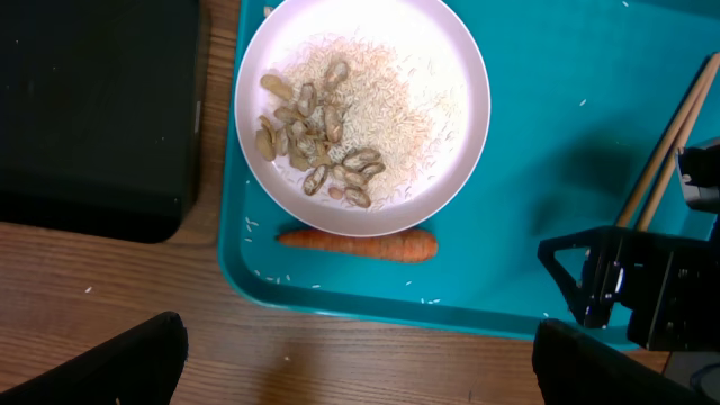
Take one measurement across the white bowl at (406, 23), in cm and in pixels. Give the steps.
Real span ≈ 18.8 cm
Edges: (235, 118), (488, 118)
Span in pixels = 488 - 235 = 253 px
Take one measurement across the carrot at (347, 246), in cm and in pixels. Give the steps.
Real span ≈ 12.1 cm
Edges: (288, 246), (438, 246)
Span in pixels = 438 - 288 = 150 px
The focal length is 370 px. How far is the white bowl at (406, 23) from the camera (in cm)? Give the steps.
Distance from the camera = focal length * real span / span in pixels = 370 * 18.8 / 253 = 27.5 cm
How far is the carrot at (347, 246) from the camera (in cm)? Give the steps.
Distance from the camera = focal length * real span / span in pixels = 370 * 12.1 / 150 = 29.8 cm
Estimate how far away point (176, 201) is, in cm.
29.3
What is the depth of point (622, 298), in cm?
22.3
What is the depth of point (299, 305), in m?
0.306
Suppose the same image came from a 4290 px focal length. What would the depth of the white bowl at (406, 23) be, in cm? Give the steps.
Distance from the camera = focal length * real span / span in pixels = 4290 * 18.8 / 253 = 318.8 cm
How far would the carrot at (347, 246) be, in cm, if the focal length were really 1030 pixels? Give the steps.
Distance from the camera = focal length * real span / span in pixels = 1030 * 12.1 / 150 = 83.1 cm
